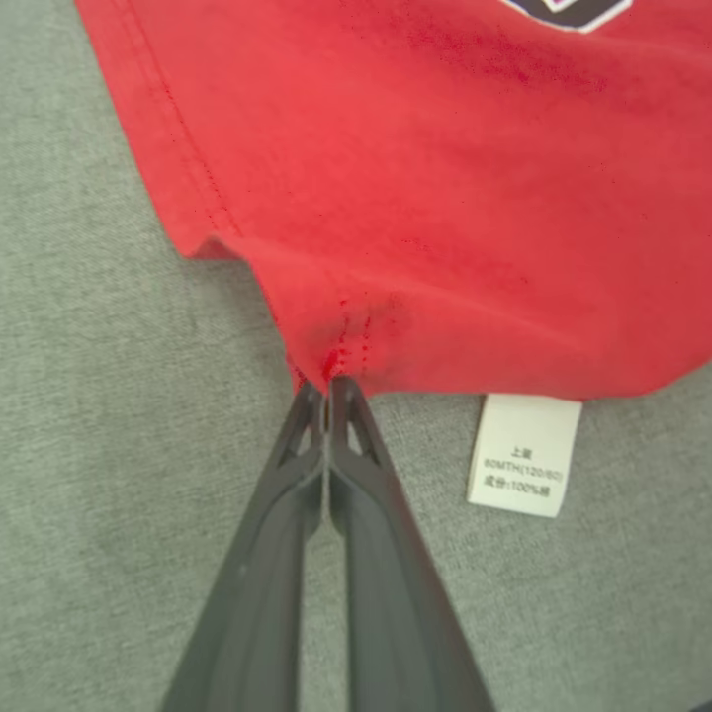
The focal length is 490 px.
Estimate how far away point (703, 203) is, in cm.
13.8
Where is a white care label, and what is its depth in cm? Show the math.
Position in the image: (526, 456)
Edge pixels: (511, 511), (533, 395)
Size in the image = sqrt((533 - 511)**2 + (511 - 395)**2) = 118 px
Actual size ~ 3.0 cm
Depth = focal length * actual size / size in the image = 490 * 3.0 / 118 = 12.5 cm
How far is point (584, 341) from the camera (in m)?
0.127
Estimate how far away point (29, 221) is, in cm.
13.0
